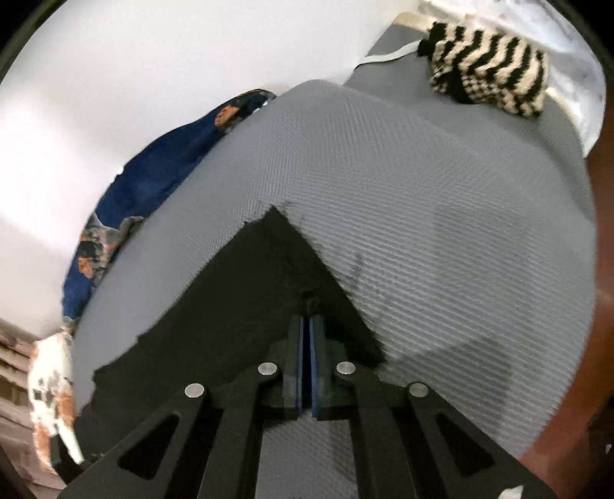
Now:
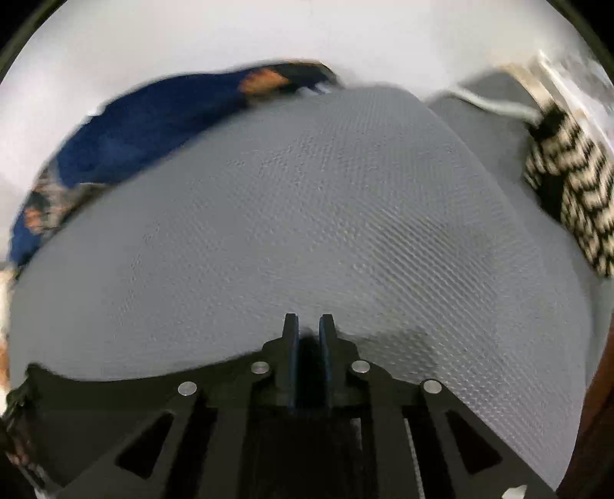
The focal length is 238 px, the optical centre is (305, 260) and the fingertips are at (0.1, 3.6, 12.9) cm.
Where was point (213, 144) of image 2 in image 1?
[211, 162]
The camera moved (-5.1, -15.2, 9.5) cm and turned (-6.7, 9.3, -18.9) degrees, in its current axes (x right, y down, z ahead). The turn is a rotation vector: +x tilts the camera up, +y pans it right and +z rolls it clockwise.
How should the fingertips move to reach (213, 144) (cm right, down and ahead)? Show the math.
Same point in image 1: (211, 162)
Lens distortion: too large to triangulate
Depth by eye: about 25.5 cm
Right of the camera: about -11.5 cm
Down from the camera: about -14.5 cm
Offset = (right, down, depth) - fingertips = (-11.5, -14.5, 25.5) - (0.1, 3.6, 12.9) = (-11.6, -18.1, 12.6) cm
Would closing now pinch that exact spot? no
